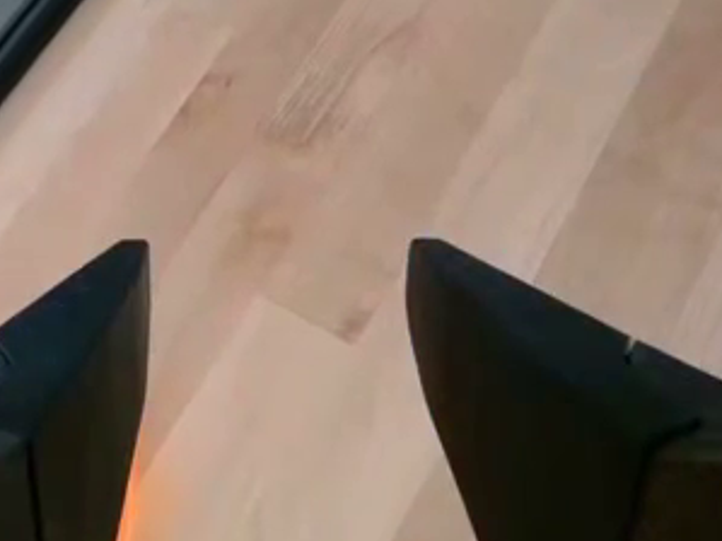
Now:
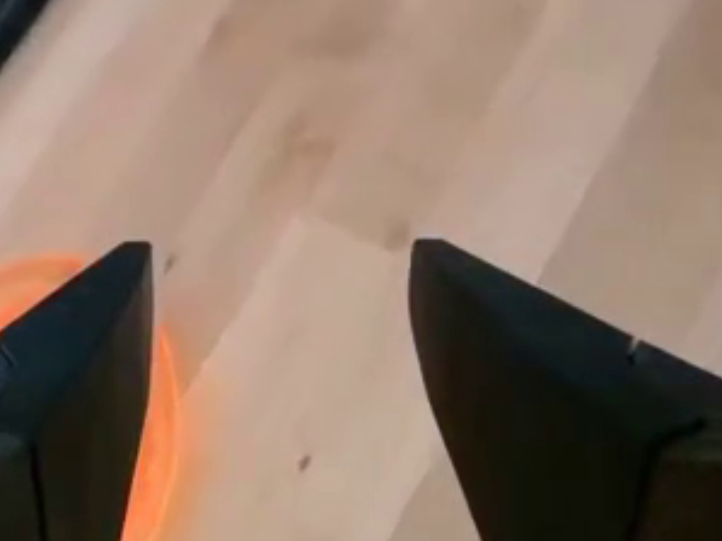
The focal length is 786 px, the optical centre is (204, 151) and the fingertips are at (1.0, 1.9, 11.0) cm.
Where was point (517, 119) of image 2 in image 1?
[468, 210]
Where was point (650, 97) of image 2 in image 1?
[593, 190]
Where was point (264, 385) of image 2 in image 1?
[220, 470]
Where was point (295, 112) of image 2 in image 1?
[256, 197]
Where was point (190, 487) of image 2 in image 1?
out of view
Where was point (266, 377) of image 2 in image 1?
[223, 463]
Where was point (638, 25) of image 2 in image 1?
[582, 120]
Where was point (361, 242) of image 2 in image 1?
[317, 329]
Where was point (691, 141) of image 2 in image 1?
[631, 234]
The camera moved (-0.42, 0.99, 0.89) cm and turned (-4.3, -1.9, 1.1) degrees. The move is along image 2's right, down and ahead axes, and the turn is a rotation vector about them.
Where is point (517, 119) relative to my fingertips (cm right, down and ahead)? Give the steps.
In image 1: (468, 210)
Lens distortion: small
With the camera's turn undone = (468, 210) rotated by (4.3, 1.9, -1.1) degrees = (497, 146)
Disparity in y = 146 - 119 = 27 px
Pixels from centre = 146 - 151 = -5 px
Depth = (focal length · move down - pixels from centre · move ahead) / disparity = (786 · 0.99 - (-5) · 0.89) / 27 = (778.14 - (-4.45)) / 27 = 782.59 / 27 = 29.0 cm
Right of the camera = (x - centre x) · depth / focal length = (517 - 204) · 29.0 / 786 = 11.5 cm
Down from the camera = (y - centre y) · depth / focal length = (119 - 151) · 29.0 / 786 = -1.2 cm
Offset = (right, down, depth) - fingertips = (11.5, -1.2, 29.0) - (1.0, 1.9, 11.0) = (10.5, -3.1, 18.0) cm
Between the fingers? no
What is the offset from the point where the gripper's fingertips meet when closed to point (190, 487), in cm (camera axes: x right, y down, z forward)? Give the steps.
In image 1: out of view, so can't triangulate
Depth ≈ 29.0 cm
Right of the camera = (x - centre x) · depth / focal length = (190 - 204) · 29.0 / 786 = -0.5 cm
Down from the camera = (y - centre y) · depth / focal length = (487 - 151) · 29.0 / 786 = 12.4 cm
Offset = (right, down, depth) - fingertips = (-0.5, 12.4, 29.0) - (1.0, 1.9, 11.0) = (-1.5, 10.5, 18.0) cm
Between the fingers? no
